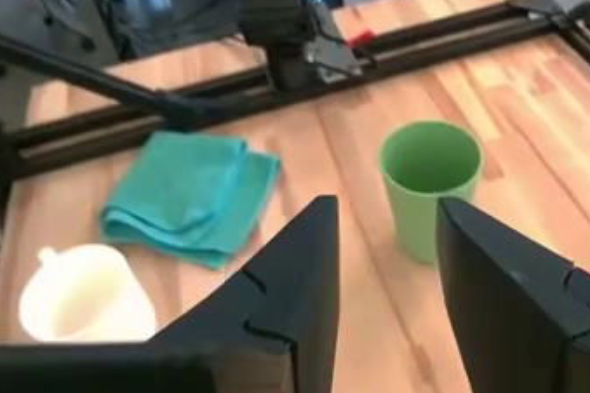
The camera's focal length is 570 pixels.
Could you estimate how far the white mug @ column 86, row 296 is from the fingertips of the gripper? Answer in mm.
449mm
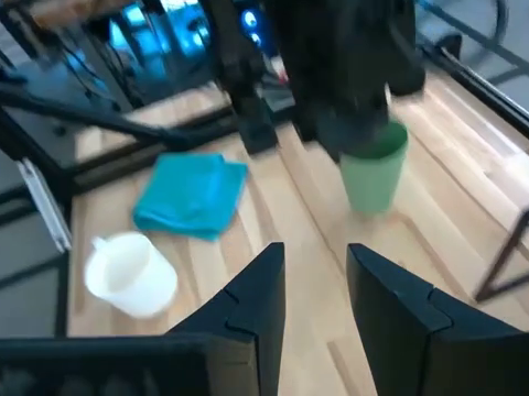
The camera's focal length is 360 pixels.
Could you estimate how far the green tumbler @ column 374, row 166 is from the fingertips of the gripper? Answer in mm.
323mm
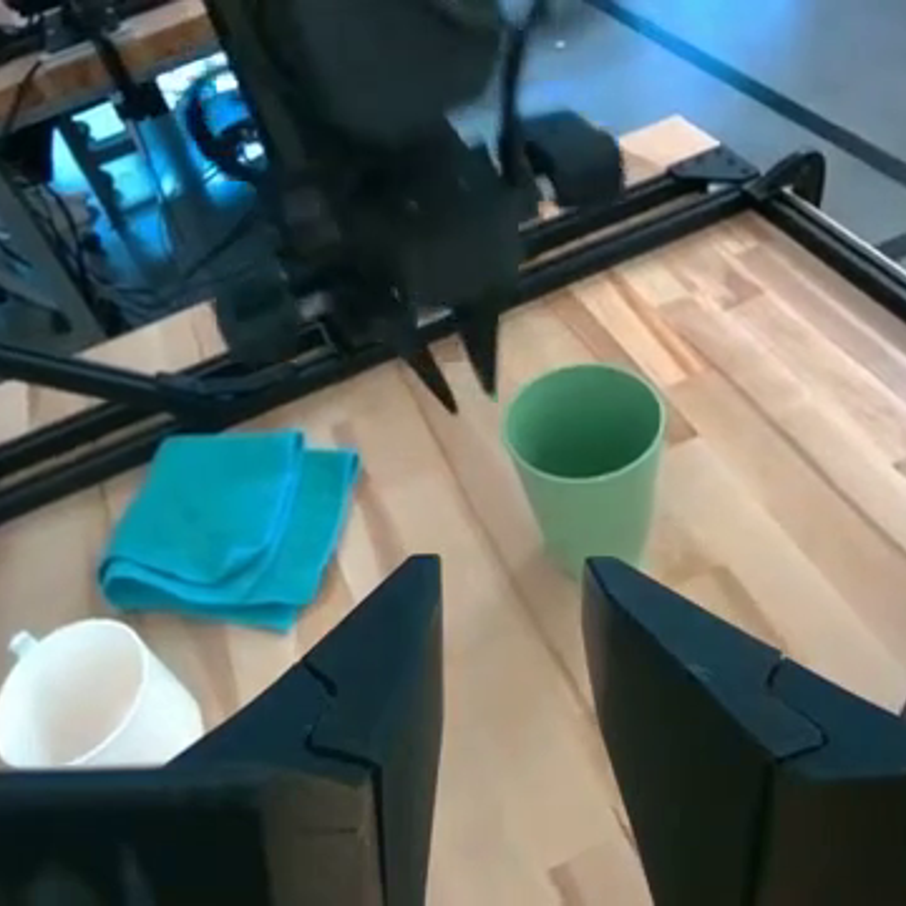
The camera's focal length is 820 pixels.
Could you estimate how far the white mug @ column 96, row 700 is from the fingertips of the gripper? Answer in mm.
422mm
